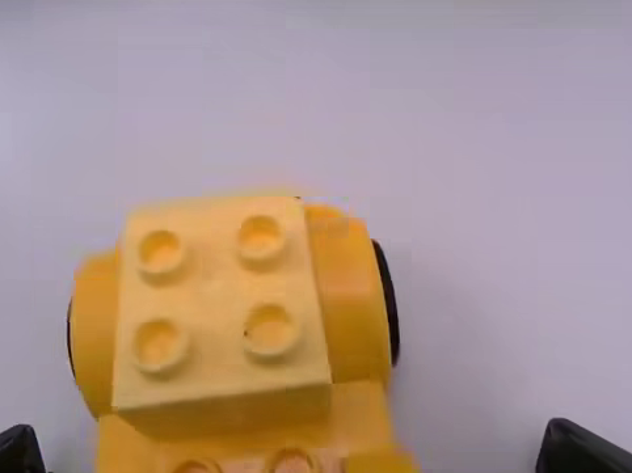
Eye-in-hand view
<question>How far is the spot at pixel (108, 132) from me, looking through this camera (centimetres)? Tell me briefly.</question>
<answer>From the lens, the spot at pixel (108, 132) is about 15.7 centimeters away.</answer>
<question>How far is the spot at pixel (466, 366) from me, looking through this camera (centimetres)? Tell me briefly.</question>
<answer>From the lens, the spot at pixel (466, 366) is about 11.0 centimeters away.</answer>
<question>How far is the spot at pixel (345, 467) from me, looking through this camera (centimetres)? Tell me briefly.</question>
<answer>From the lens, the spot at pixel (345, 467) is about 7.7 centimeters away.</answer>
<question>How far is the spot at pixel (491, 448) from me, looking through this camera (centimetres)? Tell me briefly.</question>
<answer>From the lens, the spot at pixel (491, 448) is about 10.0 centimeters away.</answer>
